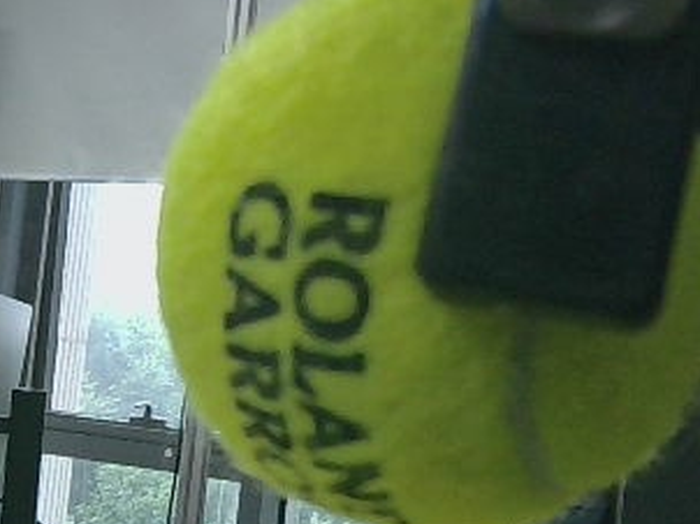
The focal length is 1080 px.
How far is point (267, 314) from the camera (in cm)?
12.0
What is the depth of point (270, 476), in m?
0.14
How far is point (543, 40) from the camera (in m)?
0.10
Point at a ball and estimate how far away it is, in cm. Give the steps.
Location: (392, 406)
Edges: (201, 100), (659, 448)
Span in pixels = sqrt((659 - 201)^2 + (448 - 100)^2) = 575 px
Actual span ≈ 6.7 cm
Distance from the camera = focal length * actual span / span in pixels = 1080 * 6.7 / 575 = 12.6 cm
